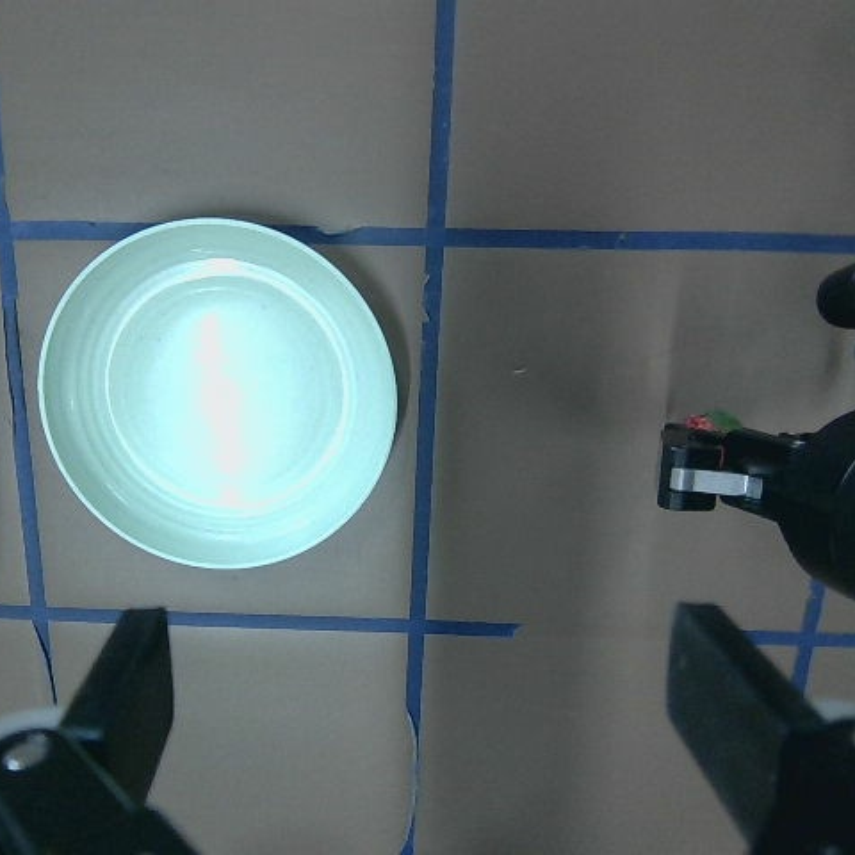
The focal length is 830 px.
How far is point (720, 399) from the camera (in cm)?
46.9
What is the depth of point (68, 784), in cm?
9.2
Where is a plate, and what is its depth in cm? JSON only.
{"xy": [219, 374], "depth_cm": 47.0}
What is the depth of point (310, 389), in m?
0.469
